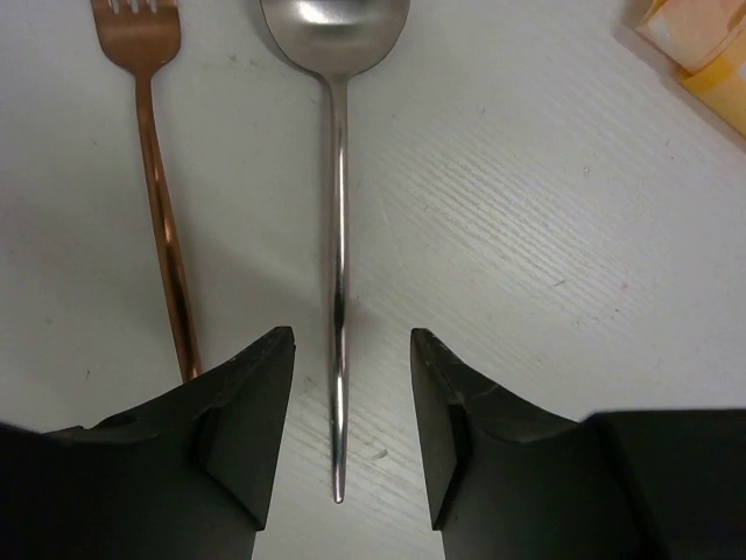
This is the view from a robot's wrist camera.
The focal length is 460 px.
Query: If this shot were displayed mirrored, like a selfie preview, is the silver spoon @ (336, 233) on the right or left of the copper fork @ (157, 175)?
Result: left
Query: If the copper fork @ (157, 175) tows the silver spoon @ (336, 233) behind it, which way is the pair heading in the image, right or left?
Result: left
